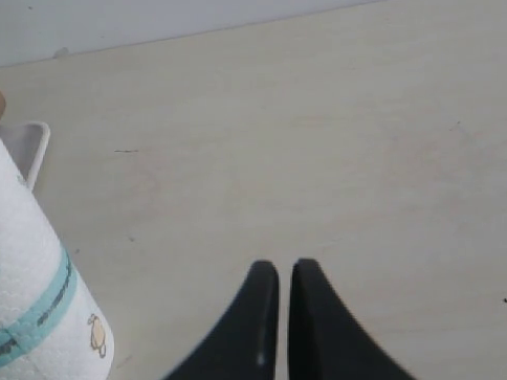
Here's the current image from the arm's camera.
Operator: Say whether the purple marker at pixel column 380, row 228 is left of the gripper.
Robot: I'd need a view that shows the purple marker, and this one doesn't.
